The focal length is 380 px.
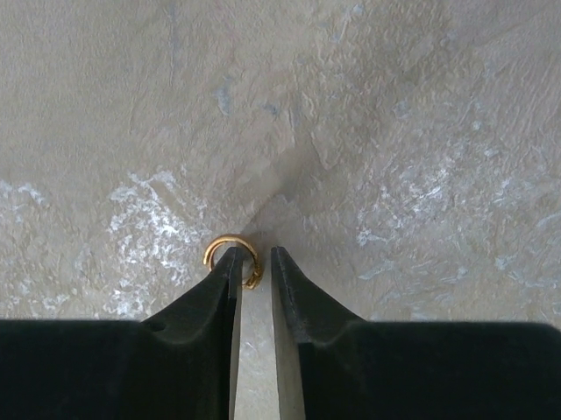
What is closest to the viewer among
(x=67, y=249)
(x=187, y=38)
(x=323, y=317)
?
(x=323, y=317)

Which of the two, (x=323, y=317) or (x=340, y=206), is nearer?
(x=323, y=317)

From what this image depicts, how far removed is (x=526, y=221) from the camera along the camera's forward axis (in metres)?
0.148

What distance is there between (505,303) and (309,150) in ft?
0.330

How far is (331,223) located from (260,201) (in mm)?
29

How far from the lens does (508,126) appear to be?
13.9 cm

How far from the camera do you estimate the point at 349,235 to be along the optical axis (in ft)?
0.494

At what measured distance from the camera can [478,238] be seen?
0.491 ft

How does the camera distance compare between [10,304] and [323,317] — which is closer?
[323,317]

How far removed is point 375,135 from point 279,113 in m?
0.036

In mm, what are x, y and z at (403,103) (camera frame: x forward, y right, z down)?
(138, 44, -38)

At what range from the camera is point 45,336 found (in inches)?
1.26

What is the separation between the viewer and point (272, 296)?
0.508 feet

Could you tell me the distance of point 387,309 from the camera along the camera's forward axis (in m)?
0.158

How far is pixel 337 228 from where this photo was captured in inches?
5.90

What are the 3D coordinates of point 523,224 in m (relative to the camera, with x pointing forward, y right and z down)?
(0.148, 0.092, 0.006)

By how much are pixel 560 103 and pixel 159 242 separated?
0.513 feet

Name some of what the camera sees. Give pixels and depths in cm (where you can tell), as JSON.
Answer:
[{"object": "tabletop", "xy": [408, 131], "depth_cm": 14.0}, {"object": "gold ring", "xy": [225, 238]}]
